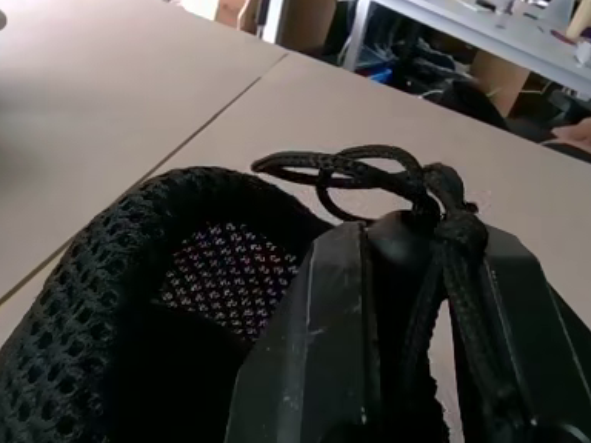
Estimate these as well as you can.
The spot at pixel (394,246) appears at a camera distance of 87 mm.
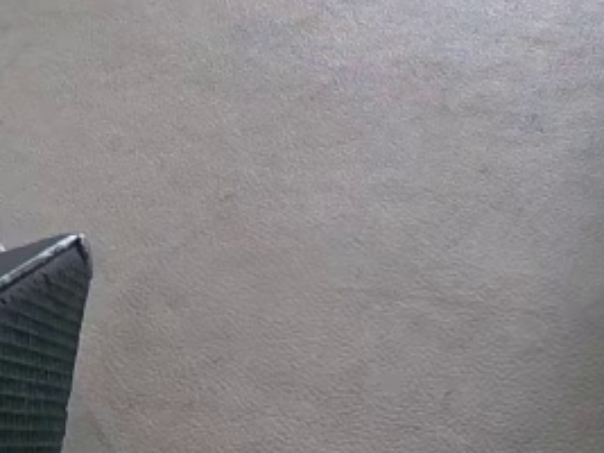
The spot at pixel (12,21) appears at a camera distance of 166 mm.
